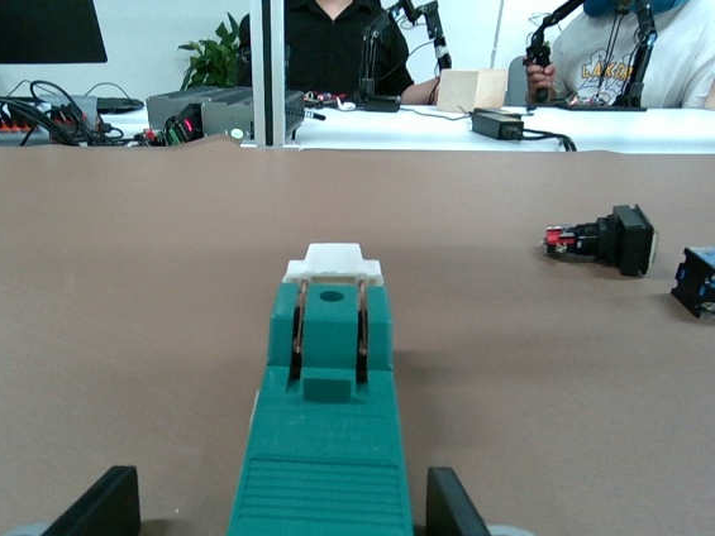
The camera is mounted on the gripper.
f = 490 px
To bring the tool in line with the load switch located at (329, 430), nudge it right.
